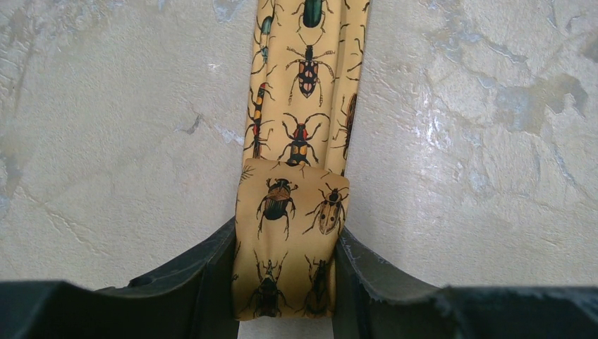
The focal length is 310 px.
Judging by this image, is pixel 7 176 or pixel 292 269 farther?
pixel 7 176

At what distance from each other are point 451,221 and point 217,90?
0.140 m

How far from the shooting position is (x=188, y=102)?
0.165 metres

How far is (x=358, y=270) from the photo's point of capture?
8.2 cm

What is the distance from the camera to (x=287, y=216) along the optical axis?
0.108m

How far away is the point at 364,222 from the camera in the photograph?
0.505 ft

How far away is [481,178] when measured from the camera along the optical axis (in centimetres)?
15.4

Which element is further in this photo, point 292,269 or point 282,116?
point 282,116

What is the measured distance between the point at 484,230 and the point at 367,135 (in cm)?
7.5

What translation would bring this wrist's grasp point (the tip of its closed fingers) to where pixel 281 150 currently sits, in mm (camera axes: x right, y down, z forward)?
(-4, -35, 7)

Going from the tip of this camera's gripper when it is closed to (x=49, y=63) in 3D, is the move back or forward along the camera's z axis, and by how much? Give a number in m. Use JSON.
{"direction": "forward", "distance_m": 0.022}

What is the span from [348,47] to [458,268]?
0.126 m

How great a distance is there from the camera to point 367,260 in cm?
8.8

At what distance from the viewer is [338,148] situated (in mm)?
156

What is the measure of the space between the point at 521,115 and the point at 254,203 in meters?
0.145

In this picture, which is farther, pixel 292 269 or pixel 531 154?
pixel 531 154

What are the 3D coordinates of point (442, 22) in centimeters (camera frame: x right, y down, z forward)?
(7.6, -8.1, 16.5)

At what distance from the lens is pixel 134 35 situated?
0.560ft

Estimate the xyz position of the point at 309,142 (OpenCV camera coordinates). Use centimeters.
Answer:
(0.3, -1.4, 15.6)

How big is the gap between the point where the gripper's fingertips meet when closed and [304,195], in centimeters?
4.2

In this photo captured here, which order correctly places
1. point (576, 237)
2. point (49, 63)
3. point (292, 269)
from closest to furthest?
point (292, 269) < point (576, 237) < point (49, 63)

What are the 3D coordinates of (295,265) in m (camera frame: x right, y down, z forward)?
(-0.003, 0.033, 0.105)

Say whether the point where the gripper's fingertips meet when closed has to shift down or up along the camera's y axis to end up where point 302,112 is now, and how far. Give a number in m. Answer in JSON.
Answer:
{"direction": "up", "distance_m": 0.054}

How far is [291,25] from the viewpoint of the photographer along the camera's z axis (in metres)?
0.159

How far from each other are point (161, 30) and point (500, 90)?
18.8 cm

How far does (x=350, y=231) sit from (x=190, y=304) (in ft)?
0.372

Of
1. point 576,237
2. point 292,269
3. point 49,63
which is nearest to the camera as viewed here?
point 292,269
